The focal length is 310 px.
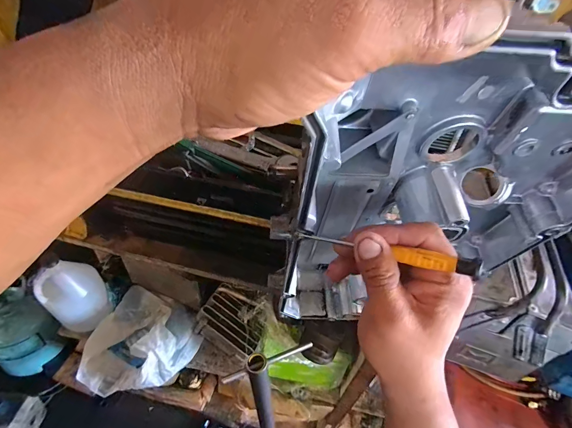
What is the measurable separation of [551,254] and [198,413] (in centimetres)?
128.1

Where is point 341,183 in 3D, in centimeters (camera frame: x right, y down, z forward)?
(5.0, -2.8, 27.7)

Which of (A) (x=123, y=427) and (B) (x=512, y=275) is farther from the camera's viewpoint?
(A) (x=123, y=427)

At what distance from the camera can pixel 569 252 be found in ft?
1.631

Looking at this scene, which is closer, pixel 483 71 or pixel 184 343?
pixel 483 71

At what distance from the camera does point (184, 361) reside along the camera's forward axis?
86.9 cm

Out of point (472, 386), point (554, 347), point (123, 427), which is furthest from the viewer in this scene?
point (123, 427)

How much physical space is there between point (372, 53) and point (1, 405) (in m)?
1.504

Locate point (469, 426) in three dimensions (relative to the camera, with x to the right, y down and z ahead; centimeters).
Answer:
(48.1, 55.9, 80.4)

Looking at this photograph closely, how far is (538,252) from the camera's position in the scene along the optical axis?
382 mm

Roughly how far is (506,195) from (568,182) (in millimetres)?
43

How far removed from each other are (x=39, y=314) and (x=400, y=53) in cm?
141.9

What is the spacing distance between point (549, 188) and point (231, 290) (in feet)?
2.557

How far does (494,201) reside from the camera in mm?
264

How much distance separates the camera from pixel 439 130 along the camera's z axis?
0.231 meters

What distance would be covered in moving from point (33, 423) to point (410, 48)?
1.552 meters

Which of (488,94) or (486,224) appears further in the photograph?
(486,224)

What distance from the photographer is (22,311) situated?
3.578 feet

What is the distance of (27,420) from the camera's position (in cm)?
104.0

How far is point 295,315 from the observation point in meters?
0.522

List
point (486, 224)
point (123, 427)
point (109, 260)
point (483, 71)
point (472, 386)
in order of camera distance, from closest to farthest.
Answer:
point (483, 71) < point (486, 224) < point (472, 386) < point (109, 260) < point (123, 427)

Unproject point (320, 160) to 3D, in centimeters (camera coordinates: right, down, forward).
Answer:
(2.0, -3.1, 18.0)

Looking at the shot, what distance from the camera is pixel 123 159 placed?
4.48 inches
